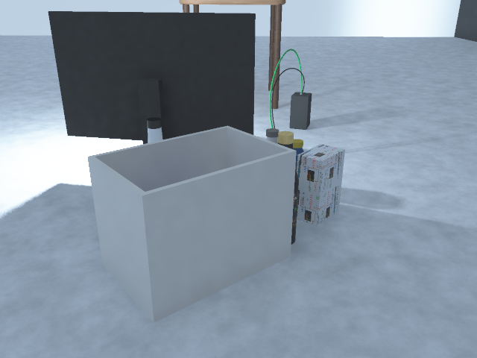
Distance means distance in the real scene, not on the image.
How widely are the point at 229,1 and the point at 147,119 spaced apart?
1051mm

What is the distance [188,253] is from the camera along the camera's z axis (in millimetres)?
688

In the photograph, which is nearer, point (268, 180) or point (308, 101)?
point (268, 180)

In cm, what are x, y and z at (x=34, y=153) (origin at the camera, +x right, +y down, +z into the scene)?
(-65.5, -8.3, 140.9)

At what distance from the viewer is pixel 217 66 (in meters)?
1.047

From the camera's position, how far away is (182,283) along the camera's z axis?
70.0 cm

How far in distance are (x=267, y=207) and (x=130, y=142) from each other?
0.867m

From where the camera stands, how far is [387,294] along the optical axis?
752mm

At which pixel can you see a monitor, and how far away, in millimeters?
(154, 71), 1082 millimeters

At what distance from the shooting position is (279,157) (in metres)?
0.753

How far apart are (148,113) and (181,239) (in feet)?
1.699

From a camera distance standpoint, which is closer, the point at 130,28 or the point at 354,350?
the point at 354,350

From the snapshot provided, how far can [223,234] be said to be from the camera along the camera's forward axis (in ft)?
2.381

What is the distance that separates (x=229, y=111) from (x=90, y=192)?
1.367 feet

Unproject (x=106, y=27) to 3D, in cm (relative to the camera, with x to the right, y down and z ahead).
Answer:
(-32.1, -36.8, 106.3)

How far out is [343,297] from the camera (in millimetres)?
747

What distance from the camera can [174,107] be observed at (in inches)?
43.61

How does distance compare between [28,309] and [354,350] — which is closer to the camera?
[354,350]
